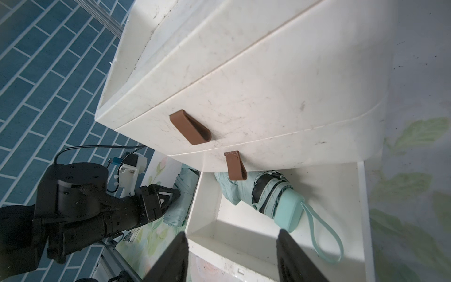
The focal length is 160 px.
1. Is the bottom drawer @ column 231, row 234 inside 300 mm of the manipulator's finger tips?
Yes.
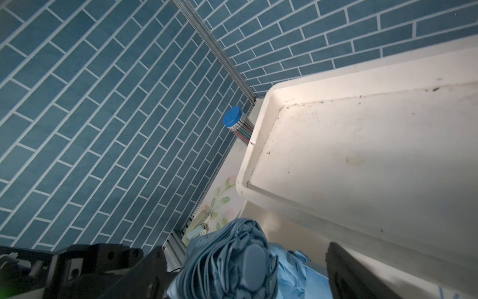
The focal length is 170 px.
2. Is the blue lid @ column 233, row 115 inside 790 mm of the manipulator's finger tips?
Yes.
